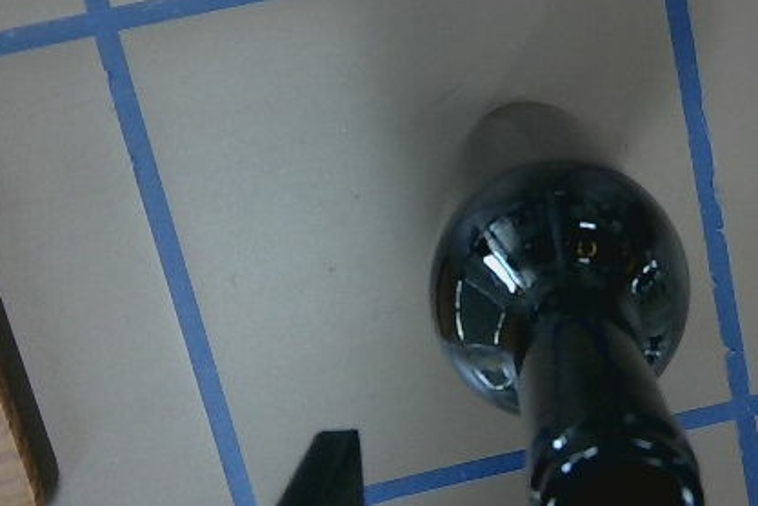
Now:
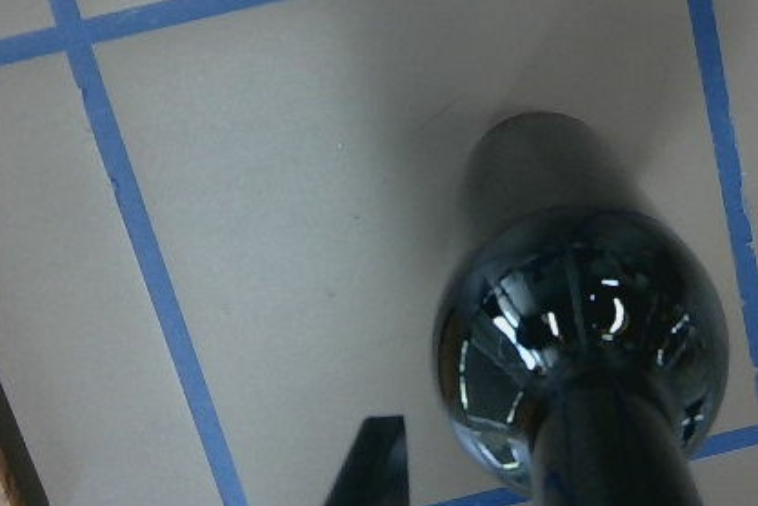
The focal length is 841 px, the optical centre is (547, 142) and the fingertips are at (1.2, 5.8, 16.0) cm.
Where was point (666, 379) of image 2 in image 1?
[634, 307]
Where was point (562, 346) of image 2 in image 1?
[540, 266]
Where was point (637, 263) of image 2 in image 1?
[612, 210]
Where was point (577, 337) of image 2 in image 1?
[555, 260]
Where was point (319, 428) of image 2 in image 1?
[316, 397]
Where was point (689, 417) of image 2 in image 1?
[650, 349]
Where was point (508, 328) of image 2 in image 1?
[496, 265]
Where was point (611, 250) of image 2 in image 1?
[589, 198]
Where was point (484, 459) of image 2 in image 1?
[481, 385]
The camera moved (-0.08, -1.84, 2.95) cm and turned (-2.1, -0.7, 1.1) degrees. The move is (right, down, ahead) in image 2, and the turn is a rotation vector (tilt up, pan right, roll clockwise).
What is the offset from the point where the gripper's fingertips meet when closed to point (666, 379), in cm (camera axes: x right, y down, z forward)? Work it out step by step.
Same point in image 1: (634, 307)
Lens distortion: small
Without the rotation = (634, 307) rotated by (2.1, 0.7, -1.1) degrees = (647, 274)
Disparity in y = 274 - 379 = -105 px
Pixels from centre = 274 - 142 = 132 px
Depth = (focal length * move down - pixels from centre * move ahead) / disparity = (841 * (-1.84) - 132 * 2.95) / (-105) = (-1547.44 - 389.4) / (-105) = -1936.84 / (-105) = 18.4 cm
Right of the camera = (x - centre x) * depth / focal length = (666 - 547) * 18.4 / 841 = 2.6 cm
Down from the camera = (y - centre y) * depth / focal length = (379 - 142) * 18.4 / 841 = 5.2 cm
From the fingertips = (right, down, depth) - fingertips = (2.6, 5.2, 18.4) - (1.2, 5.8, 16.0) = (1.4, -0.6, 2.4) cm
Between the fingers? no
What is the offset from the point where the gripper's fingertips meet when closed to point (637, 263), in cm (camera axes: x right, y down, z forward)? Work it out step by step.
Same point in image 1: (612, 210)
Lens distortion: small
Without the rotation = (612, 210) rotated by (2.1, 0.7, -1.1) degrees = (623, 178)
Disparity in y = 178 - 263 = -85 px
Pixels from centre = 178 - 142 = 36 px
Depth = (focal length * move down - pixels from centre * move ahead) / disparity = (841 * (-1.84) - 36 * 2.95) / (-85) = (-1547.44 - 106.2) / (-85) = -1653.64 / (-85) = 19.5 cm
Right of the camera = (x - centre x) * depth / focal length = (637 - 547) * 19.5 / 841 = 2.1 cm
Down from the camera = (y - centre y) * depth / focal length = (263 - 142) * 19.5 / 841 = 2.8 cm
From the fingertips = (right, down, depth) - fingertips = (2.1, 2.8, 19.5) - (1.2, 5.8, 16.0) = (0.9, -3.0, 3.5) cm
Between the fingers? no
